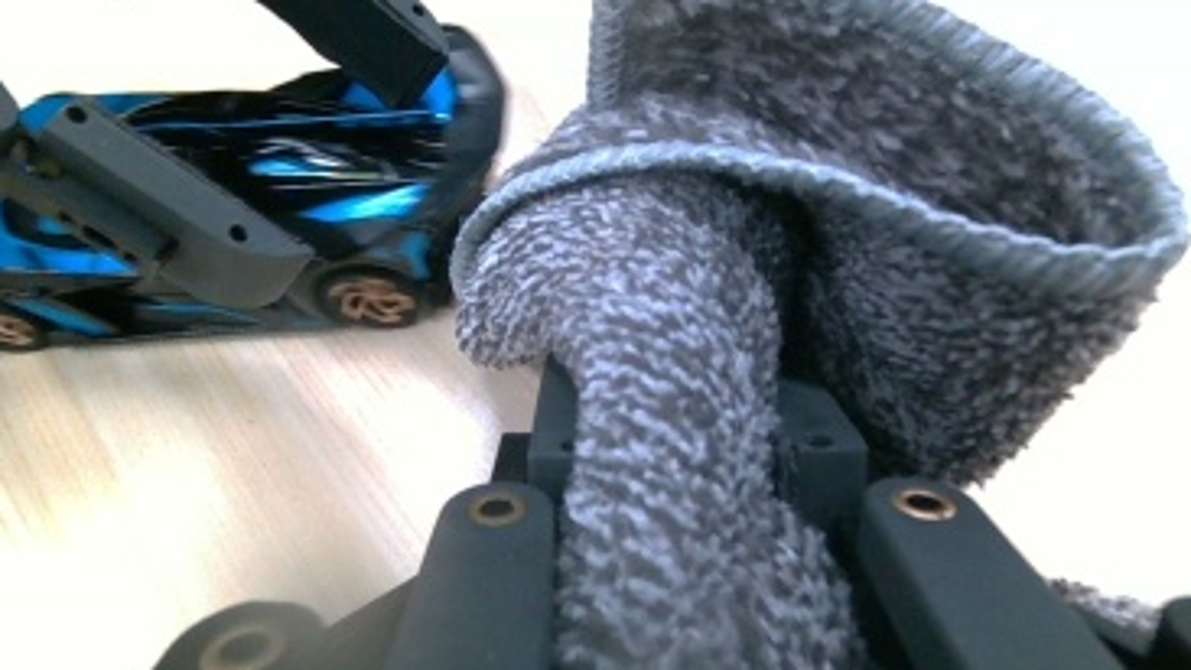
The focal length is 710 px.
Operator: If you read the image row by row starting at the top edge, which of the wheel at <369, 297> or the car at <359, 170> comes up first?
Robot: the car
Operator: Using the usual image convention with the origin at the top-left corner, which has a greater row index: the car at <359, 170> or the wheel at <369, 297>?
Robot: the wheel
